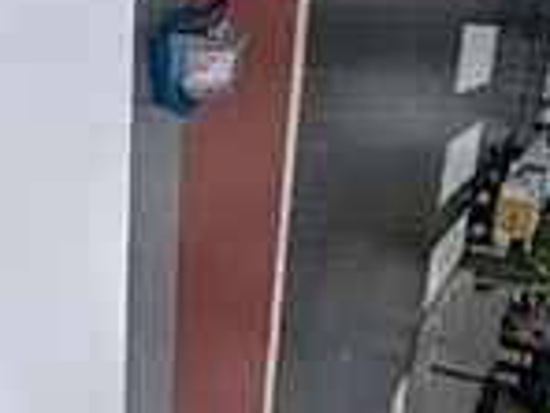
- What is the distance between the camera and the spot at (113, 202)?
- 0.50 m
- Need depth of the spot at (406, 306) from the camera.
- 6.06 m
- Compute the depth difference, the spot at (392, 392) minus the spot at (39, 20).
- 5.65 m
